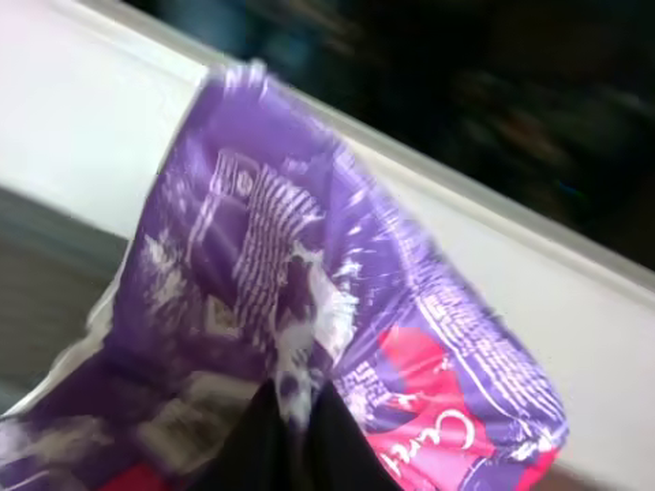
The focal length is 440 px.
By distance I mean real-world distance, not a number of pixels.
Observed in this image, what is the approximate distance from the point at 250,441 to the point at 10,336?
48.6cm

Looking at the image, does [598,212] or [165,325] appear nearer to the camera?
[165,325]

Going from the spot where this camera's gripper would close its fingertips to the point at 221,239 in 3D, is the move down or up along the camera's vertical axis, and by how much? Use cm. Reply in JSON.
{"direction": "up", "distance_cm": 3.5}

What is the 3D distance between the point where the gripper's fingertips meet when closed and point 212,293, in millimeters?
29

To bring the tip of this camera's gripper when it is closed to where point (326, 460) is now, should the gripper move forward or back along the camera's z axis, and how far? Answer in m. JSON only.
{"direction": "back", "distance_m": 0.033}

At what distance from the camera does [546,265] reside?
1.884 ft

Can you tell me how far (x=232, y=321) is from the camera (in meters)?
0.096

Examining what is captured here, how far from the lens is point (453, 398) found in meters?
0.097

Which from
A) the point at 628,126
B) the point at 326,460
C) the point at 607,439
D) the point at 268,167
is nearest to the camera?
the point at 326,460

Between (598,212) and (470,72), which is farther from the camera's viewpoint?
(598,212)

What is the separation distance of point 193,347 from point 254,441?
38 millimetres

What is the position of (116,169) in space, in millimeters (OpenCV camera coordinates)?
(-290, -104, 586)

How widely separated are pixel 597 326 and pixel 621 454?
0.289 metres

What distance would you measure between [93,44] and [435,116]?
439 mm

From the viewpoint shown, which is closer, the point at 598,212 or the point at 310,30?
the point at 310,30

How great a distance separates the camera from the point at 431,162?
21.72 inches

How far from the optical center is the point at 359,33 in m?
0.559

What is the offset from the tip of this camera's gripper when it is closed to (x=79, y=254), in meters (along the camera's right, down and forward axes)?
(-0.218, -0.026, 0.292)

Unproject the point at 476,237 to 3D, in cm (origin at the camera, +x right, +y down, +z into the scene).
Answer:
(18.3, -0.9, 56.5)

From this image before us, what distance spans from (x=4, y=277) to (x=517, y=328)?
0.619 metres

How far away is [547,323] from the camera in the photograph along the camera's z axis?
2.034ft

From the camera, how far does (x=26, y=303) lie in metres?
0.413

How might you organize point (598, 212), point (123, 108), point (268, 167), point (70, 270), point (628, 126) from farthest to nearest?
point (598, 212), point (628, 126), point (123, 108), point (70, 270), point (268, 167)

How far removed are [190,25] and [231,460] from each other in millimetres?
616

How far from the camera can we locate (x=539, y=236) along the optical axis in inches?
22.05

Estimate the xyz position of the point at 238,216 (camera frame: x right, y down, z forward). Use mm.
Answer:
(-20, -6, 95)

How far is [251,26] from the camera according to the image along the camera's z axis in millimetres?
560
